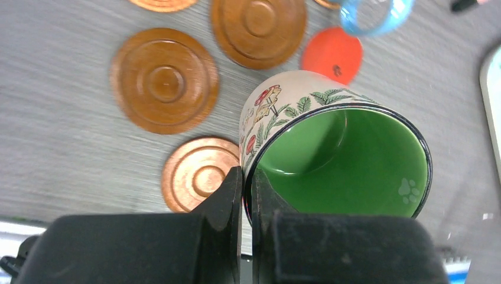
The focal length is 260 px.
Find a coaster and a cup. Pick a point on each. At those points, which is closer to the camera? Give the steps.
Coaster: pixel (164, 70), depth ≈ 26.6 cm
Cup: pixel (340, 152), depth ≈ 19.8 cm
Depths: 19.8 < 26.6
Answer: cup
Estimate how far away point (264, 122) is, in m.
0.141
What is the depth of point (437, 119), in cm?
38.5
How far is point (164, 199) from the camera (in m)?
0.298
